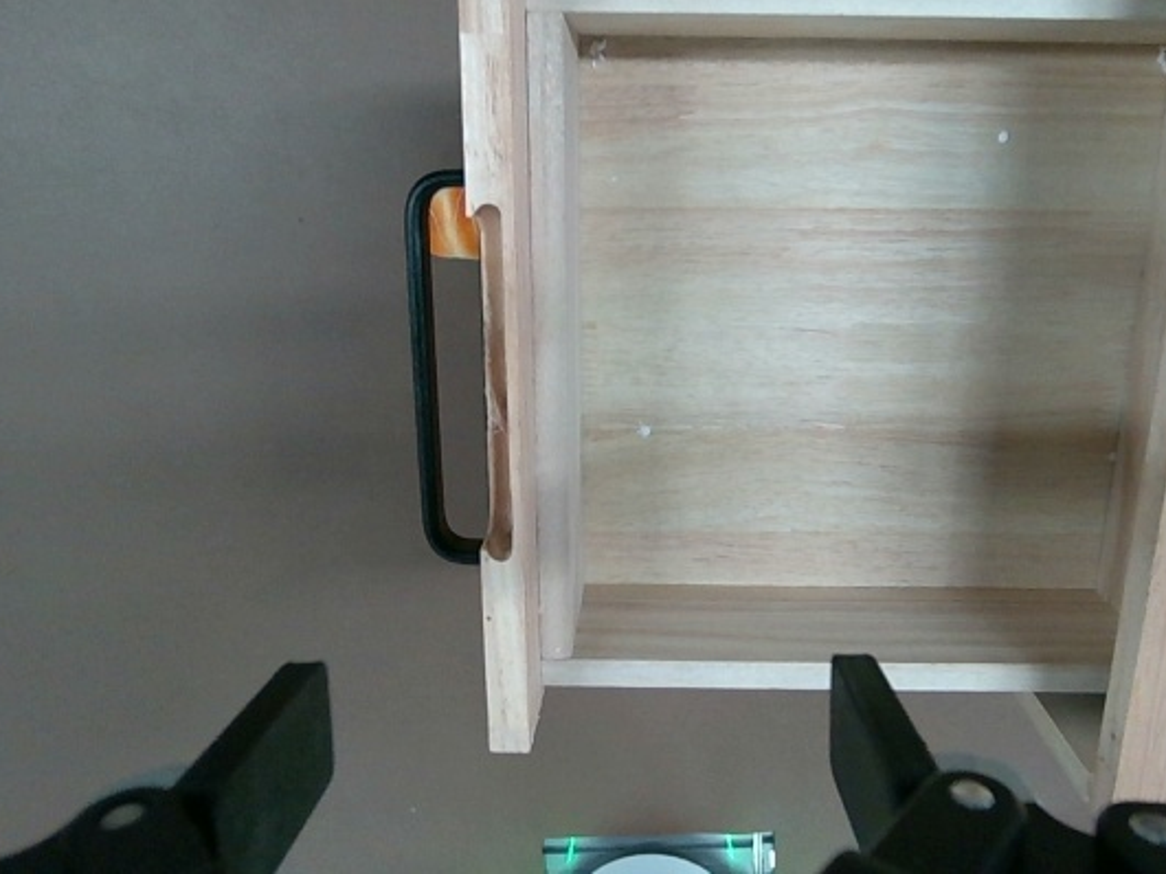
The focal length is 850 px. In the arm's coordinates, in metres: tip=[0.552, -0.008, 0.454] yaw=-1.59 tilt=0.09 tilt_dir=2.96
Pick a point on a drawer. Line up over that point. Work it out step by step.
Drawer: at (853, 326)
Going straight down, the gripper lands at: (617, 341)
Gap right in the picture ≈ 0.110 m
Gap up in the picture ≈ 0.005 m
Picture right, in the arm's axes = (cos(yaw), sin(yaw)) = (cos(-1.59), sin(-1.59)) = (-0.019, -1.000)
Picture up, in the arm's axes = (-sin(yaw), cos(yaw)) = (1.000, -0.019)
Move = gap right * picture right + gap up * picture up = 0.110 * (-0.019, -1.000) + 0.005 * (1.000, -0.019) = (0.003, -0.110) m
Goal = tip + move = (0.552, -0.008) + (0.003, -0.110) = (0.555, -0.118) m
Distance to move = sqrt(0.003^2 + (-0.110)^2) = 0.110 m
Lined up before moving (within 0.02 m)? 0.110 >= 0.02, so no
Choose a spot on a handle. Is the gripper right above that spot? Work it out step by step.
Handle: at (431, 372)
Going straight down, the gripper lands at: (617, 341)
Gap right in the picture ≈ -0.076 m
Gap up in the picture ≈ 0.000 m
Picture right, in the arm's axes = (cos(yaw), sin(yaw)) = (cos(-1.59), sin(-1.59)) = (-0.019, -1.000)
Picture up, in the arm's axes = (-sin(yaw), cos(yaw)) = (1.000, -0.019)
Move = gap right * picture right + gap up * picture up = -0.076 * (-0.019, -1.000) + 0.000 * (1.000, -0.019) = (0.001, 0.076) m
Goal = tip + move = (0.552, -0.008) + (0.001, 0.076) = (0.553, 0.068) m
Distance to move = sqrt(0.001^2 + 0.076^2) = 0.076 m
Lined up (within 0.02 m)? 0.076 >= 0.02, so no
